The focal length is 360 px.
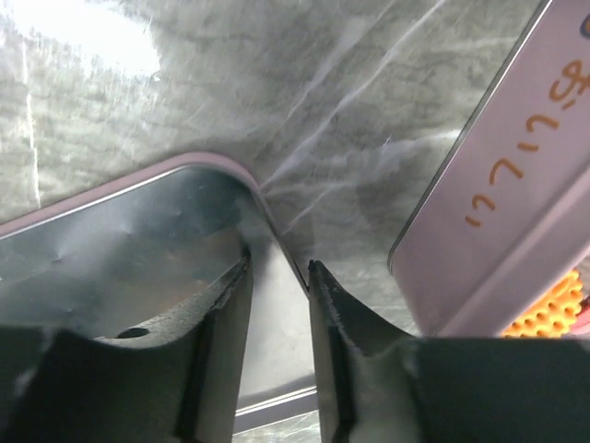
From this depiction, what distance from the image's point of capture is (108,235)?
133 mm

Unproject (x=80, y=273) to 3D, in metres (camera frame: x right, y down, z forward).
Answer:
(-0.085, 0.020, 0.143)

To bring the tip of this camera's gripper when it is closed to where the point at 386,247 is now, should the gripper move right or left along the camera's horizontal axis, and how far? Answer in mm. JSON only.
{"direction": "right", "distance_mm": 46}

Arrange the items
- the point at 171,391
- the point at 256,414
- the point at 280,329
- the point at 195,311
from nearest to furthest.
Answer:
the point at 171,391 → the point at 195,311 → the point at 280,329 → the point at 256,414

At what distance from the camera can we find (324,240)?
15.0 cm

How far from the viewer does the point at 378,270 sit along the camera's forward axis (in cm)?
16.6

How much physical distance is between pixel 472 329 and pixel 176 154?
10.8cm

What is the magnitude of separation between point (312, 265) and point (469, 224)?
0.188ft

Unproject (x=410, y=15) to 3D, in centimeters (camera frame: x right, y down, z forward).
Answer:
(3.3, -5.8, 10.0)

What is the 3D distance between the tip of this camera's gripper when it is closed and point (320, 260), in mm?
19

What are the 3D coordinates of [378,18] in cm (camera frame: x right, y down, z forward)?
(2.4, -5.7, 9.9)

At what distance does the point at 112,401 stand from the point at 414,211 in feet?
0.41

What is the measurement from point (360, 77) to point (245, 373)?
16.8 cm

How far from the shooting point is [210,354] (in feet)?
0.29

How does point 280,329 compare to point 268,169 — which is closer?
point 268,169

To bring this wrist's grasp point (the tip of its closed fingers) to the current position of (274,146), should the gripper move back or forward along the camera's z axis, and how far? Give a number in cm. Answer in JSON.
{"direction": "back", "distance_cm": 3.0}

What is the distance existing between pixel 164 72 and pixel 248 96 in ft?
0.08

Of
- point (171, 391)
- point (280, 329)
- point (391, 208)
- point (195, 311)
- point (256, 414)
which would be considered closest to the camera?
point (171, 391)

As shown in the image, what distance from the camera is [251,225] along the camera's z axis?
13.8cm

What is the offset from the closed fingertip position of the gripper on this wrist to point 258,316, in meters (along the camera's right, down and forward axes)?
(-0.011, 0.027, 0.024)

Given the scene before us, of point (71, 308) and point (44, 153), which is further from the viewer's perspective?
point (71, 308)

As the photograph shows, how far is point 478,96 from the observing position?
118mm

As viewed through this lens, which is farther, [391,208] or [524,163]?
[391,208]

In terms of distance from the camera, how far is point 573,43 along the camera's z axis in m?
0.09

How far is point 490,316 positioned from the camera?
0.10 metres

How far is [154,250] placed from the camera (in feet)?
0.46

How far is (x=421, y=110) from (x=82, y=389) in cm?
11.7
